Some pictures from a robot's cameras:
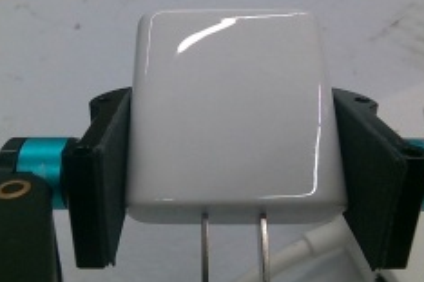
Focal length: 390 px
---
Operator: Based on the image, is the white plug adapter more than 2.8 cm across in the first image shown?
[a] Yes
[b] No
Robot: a
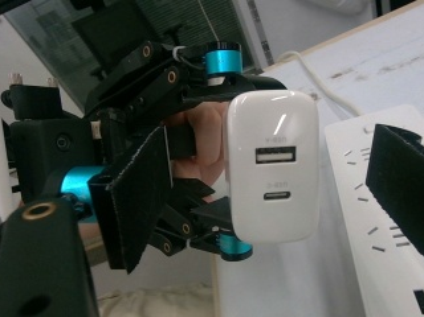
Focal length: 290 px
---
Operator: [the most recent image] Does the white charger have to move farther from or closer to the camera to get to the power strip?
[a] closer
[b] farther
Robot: b
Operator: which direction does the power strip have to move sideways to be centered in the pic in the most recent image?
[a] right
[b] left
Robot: b
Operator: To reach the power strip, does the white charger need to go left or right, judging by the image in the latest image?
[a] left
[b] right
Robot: b
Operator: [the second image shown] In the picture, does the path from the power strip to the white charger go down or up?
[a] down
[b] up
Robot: b
